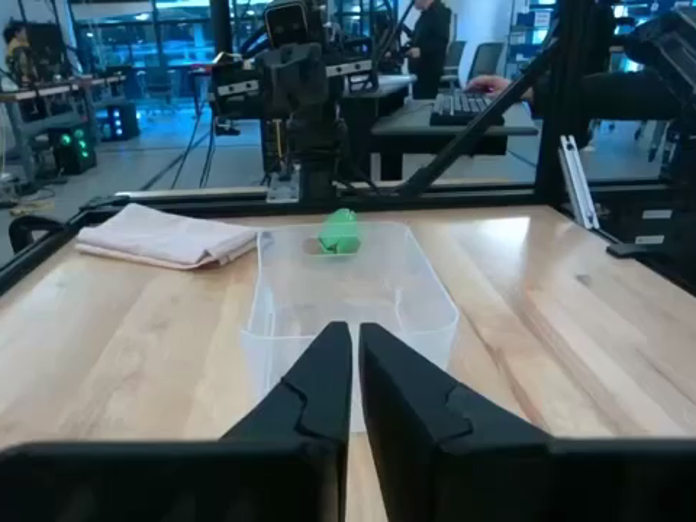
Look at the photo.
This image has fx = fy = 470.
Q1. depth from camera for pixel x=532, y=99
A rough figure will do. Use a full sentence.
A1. The z-distance from the camera to pixel x=532, y=99 is 778mm.

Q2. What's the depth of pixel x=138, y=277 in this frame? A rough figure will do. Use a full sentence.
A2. Pixel x=138, y=277 sits 535mm from the camera.

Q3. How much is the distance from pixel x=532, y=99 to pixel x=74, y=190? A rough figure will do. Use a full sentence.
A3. The estimated distance from pixel x=74, y=190 to pixel x=532, y=99 is 3650mm.

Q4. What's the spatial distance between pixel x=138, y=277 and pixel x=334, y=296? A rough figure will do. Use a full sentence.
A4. The vector from pixel x=138, y=277 to pixel x=334, y=296 has a length of 237mm.

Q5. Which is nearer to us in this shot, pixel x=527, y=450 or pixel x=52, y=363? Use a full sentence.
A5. Of the two, pixel x=527, y=450 and pixel x=52, y=363, the one nearest the camera is pixel x=527, y=450.

